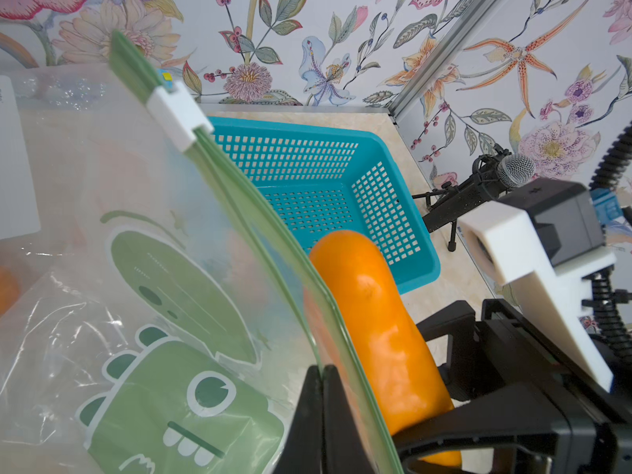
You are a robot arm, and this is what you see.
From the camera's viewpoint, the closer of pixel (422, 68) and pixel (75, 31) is pixel (75, 31).
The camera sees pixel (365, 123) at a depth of 661mm.
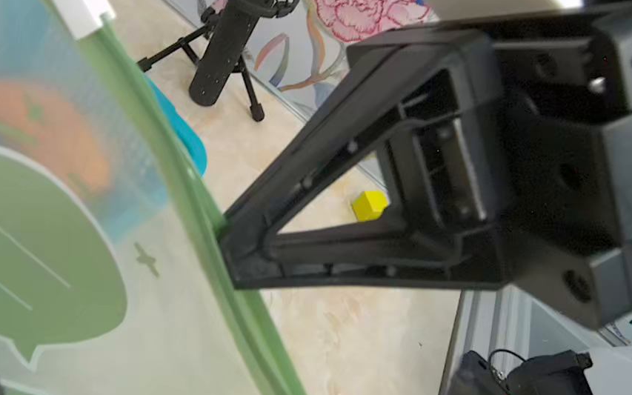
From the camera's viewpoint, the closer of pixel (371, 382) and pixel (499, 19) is pixel (499, 19).
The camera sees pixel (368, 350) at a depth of 541mm.
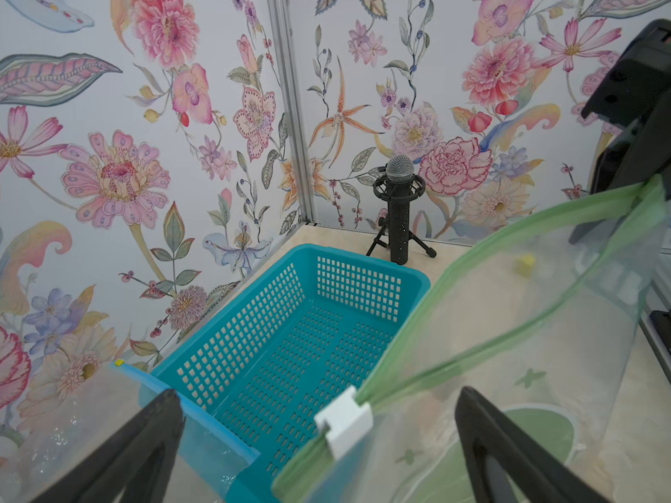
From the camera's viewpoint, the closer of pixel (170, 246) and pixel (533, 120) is pixel (170, 246).
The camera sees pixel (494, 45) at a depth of 555mm.
